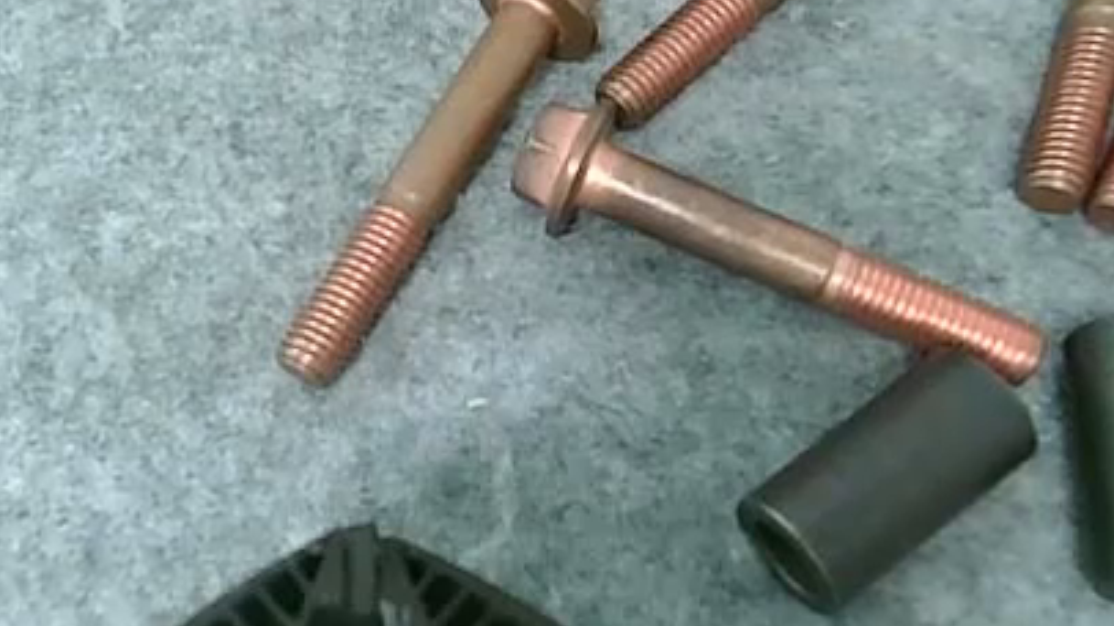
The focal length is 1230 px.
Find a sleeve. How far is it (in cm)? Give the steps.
Position in the image: (887, 476)
Edge pixels: (772, 572), (1002, 381)
Apparent size = √((1002 - 772)² + (572 - 381)²) = 299 px
Physical size ≈ 3.7 cm
Distance = focal length · physical size / apparent size = 1230 · 3.7 / 299 = 15.2 cm
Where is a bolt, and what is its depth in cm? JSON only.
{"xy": [445, 160], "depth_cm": 17.9}
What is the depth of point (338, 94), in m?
0.20
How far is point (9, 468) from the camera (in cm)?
17.5
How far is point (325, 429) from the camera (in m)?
0.17
